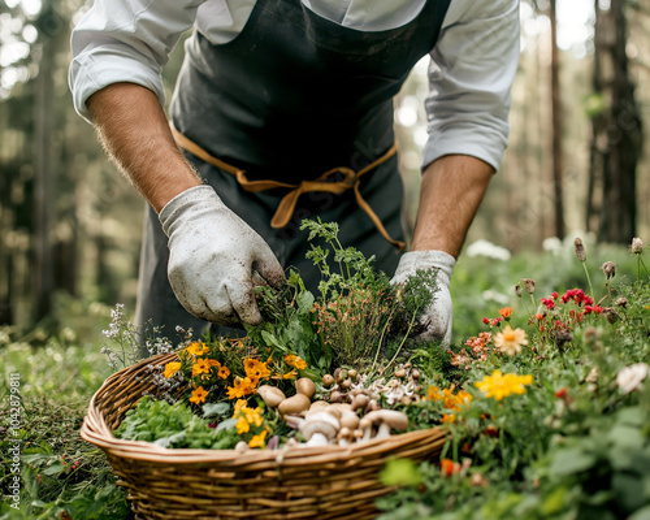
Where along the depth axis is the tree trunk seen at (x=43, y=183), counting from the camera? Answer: 485.7 cm
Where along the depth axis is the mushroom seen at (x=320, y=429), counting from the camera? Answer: 83.0 cm
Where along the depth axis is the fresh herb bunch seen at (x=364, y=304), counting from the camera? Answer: 102.6 cm
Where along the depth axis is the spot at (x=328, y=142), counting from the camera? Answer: 132.4 cm
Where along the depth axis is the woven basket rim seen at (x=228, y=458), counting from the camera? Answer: 76.8 cm
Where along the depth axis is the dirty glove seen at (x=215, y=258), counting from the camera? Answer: 100.6 cm
